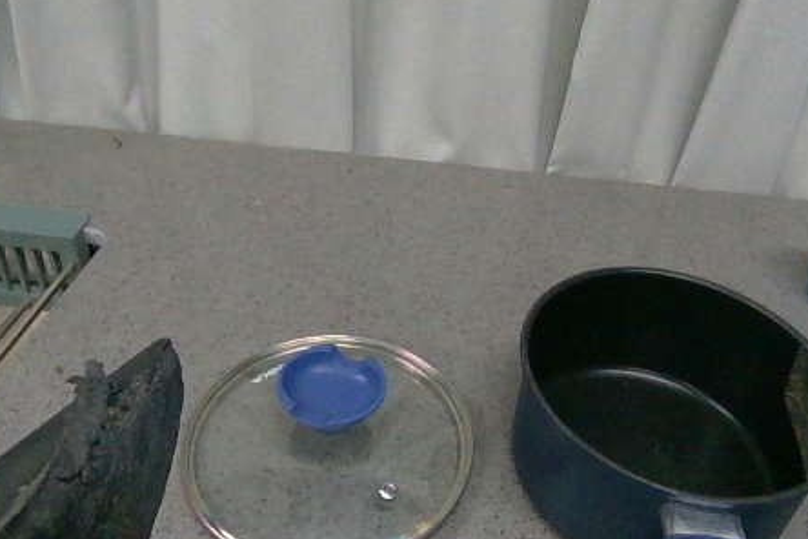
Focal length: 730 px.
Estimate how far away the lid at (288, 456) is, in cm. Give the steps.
True size ≈ 16.4 cm
Endpoints: (186, 456), (472, 456)
Apparent size = 472 − 186 = 286 px
Depth = focal length × true size / apparent size = 730 × 16.4 / 286 = 41.9 cm
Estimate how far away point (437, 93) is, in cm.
70.2
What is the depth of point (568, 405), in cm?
45.8
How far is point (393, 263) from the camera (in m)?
0.589
